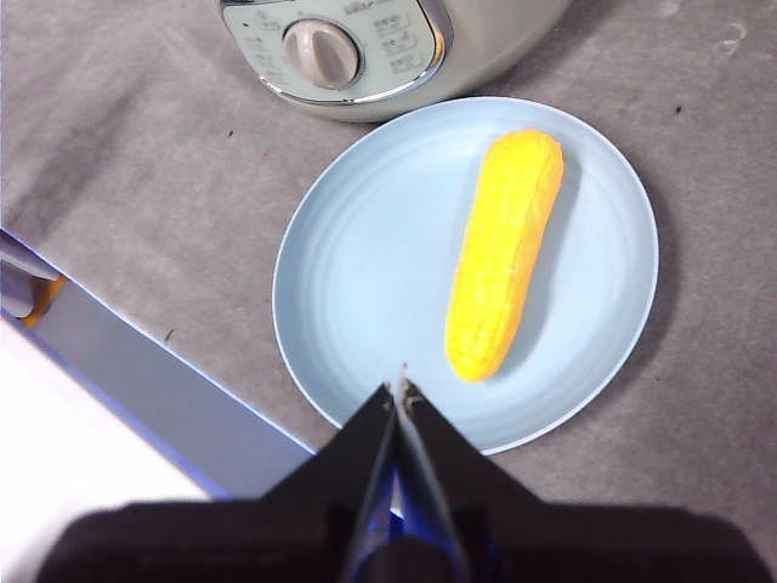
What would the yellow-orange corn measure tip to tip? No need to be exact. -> 13 centimeters
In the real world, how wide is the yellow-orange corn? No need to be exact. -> 4 centimeters
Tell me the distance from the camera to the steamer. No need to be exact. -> 27 centimeters
